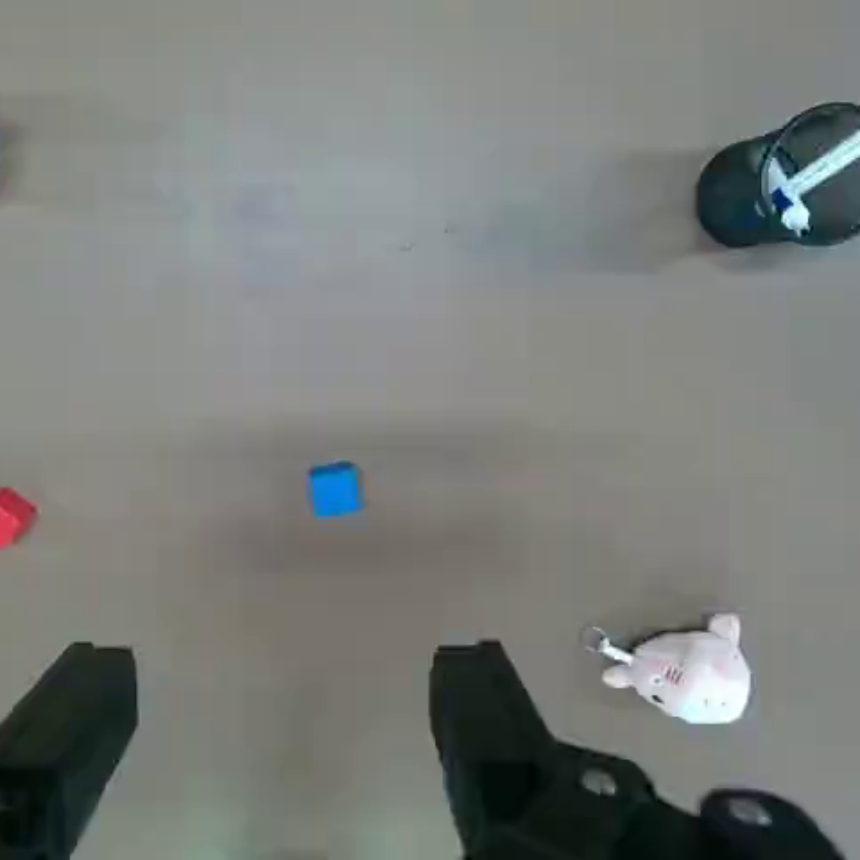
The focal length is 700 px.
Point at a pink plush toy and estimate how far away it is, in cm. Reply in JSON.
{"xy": [678, 672], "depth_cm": 56.8}
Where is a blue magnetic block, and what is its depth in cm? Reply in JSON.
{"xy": [334, 490], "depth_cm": 56.6}
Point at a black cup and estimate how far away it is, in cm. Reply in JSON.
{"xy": [794, 176], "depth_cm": 46.7}
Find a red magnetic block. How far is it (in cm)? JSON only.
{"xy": [0, 518], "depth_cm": 56.8}
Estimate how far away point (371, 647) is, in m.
0.63
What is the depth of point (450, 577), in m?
0.61
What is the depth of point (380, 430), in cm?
58.9
